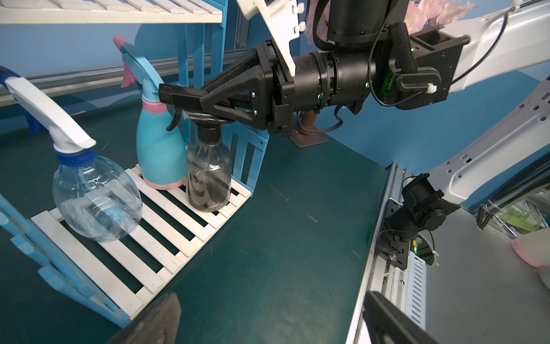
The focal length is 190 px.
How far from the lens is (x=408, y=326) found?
66mm

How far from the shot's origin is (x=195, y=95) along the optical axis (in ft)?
0.714

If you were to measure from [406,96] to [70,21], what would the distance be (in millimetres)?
304

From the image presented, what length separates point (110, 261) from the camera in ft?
0.887

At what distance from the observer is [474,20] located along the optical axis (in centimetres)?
21.1

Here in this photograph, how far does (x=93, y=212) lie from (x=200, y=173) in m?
0.129

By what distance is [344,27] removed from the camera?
18.8 centimetres

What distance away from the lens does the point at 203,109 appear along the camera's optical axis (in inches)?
8.81

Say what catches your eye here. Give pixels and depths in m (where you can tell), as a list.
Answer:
- dark smoky bottle [208, 178]: 0.300 m
- teal bottle [159, 148]: 0.299 m
- clear bottle [95, 196]
- shelf rack [167, 229]: 0.315 m

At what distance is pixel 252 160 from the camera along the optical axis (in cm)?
36.5

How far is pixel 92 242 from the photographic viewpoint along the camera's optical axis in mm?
277

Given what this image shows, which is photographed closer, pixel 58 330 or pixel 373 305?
pixel 373 305

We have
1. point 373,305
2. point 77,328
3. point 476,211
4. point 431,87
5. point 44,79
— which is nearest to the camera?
point 373,305

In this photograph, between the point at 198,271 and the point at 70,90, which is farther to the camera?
the point at 70,90

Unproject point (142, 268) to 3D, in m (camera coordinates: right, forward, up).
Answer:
(-0.182, 0.270, -0.114)

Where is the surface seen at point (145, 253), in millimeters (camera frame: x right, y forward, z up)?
(-191, 290, -100)

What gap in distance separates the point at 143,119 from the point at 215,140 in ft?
0.352

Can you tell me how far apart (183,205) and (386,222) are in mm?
453
